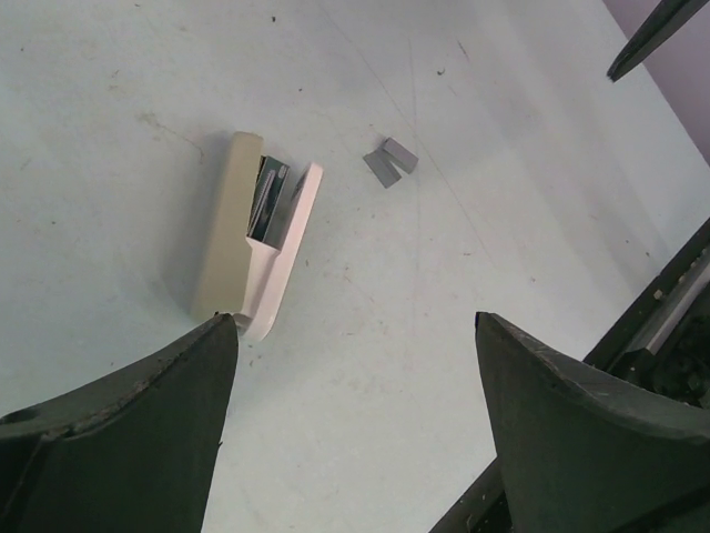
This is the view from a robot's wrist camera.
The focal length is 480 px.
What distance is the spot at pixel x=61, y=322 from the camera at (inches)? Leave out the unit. 8.1
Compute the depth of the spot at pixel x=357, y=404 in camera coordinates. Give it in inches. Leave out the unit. 10.2
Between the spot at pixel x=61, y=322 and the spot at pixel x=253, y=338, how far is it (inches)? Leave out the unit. 3.2
